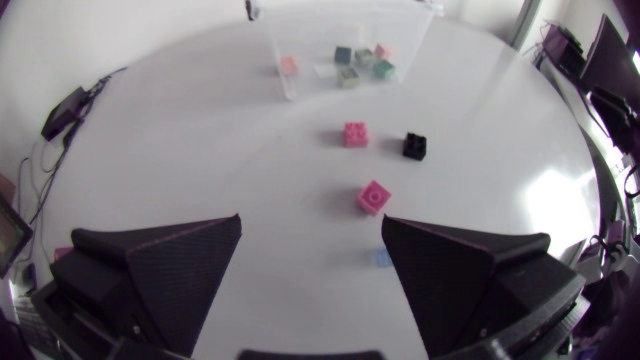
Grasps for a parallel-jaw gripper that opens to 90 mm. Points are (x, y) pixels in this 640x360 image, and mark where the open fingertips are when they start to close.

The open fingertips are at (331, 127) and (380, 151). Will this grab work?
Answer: Yes

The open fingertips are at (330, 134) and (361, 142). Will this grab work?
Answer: No

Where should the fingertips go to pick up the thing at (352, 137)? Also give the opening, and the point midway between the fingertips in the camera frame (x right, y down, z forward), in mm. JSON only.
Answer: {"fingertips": [[336, 138], [372, 136]], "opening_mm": 54, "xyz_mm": [65, -37, 326]}

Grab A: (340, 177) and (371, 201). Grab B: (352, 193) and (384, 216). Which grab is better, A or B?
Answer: B

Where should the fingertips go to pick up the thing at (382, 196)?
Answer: [[356, 187], [387, 214]]

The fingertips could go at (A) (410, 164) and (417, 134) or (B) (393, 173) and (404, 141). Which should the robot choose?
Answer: A

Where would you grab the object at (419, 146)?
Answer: [[396, 143], [429, 152]]

